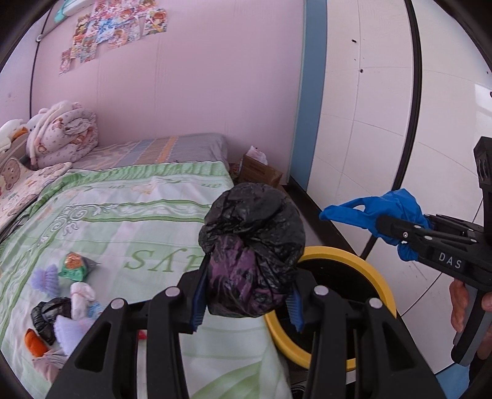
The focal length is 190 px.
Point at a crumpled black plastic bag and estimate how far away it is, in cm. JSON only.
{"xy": [252, 245], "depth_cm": 8.8}
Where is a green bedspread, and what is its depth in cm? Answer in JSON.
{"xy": [138, 214], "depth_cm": 43.3}
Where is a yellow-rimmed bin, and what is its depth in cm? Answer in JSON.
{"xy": [379, 285], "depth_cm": 29.6}
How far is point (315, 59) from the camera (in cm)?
100.2
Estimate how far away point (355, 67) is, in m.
0.68
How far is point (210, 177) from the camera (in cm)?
66.5
